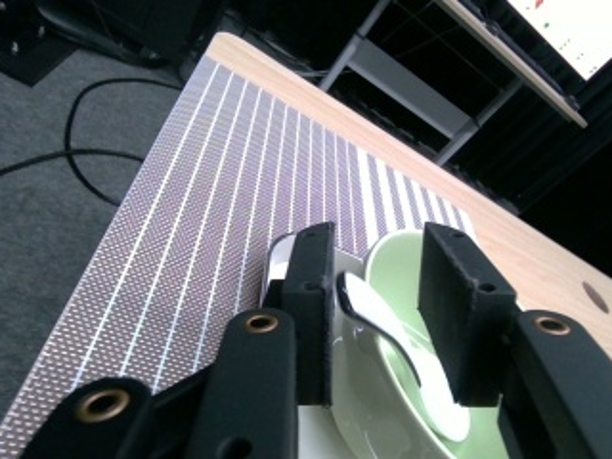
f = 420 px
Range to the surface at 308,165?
about 32.3 centimetres
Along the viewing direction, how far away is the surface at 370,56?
about 190.0 centimetres
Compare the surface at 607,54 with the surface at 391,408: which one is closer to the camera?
the surface at 391,408
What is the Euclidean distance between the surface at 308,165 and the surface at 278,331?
about 26.6 centimetres
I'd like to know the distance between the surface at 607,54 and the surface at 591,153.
about 76.3 centimetres
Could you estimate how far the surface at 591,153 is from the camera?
about 141.9 centimetres
